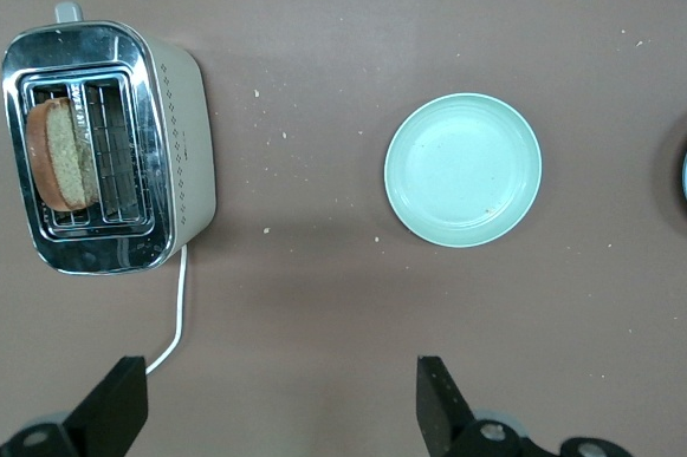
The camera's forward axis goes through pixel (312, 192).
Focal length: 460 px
Input: From the spot where the gripper fingertips meet, where is the bread? I want three numbers in centimetres, along the camera axes x right, y down, z forward.
Output: (-21.6, -8.6, 25.0)
Input: Where does the toaster lie, in centimetres, relative to the point between the gripper's closed fingertips? Use camera axes x right, y down, z forward.
Output: (-15.7, -16.1, 26.4)
